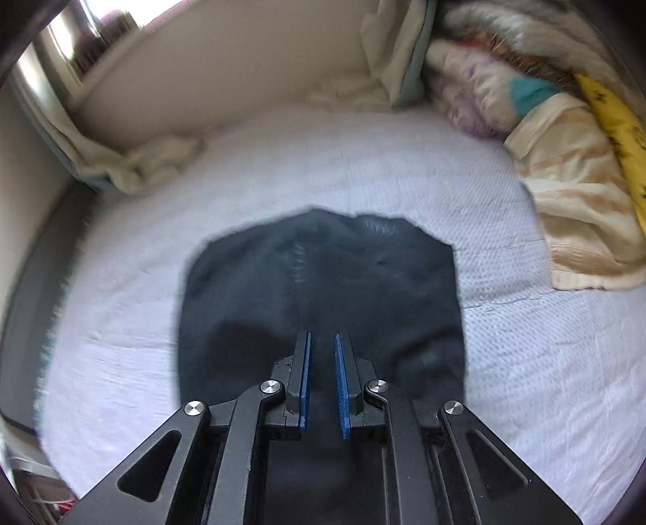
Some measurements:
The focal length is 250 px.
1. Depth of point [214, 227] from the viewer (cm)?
About 39.0 cm from the camera.
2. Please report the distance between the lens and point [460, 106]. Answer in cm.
It's roughly 34.4 cm from the lens.
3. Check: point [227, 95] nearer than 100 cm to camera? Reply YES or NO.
YES.
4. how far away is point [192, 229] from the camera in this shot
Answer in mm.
Point [192, 229] sits about 409 mm away.
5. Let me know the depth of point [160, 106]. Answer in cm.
Roughly 51.5 cm from the viewpoint.
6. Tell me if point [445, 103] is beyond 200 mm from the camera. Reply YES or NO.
YES.
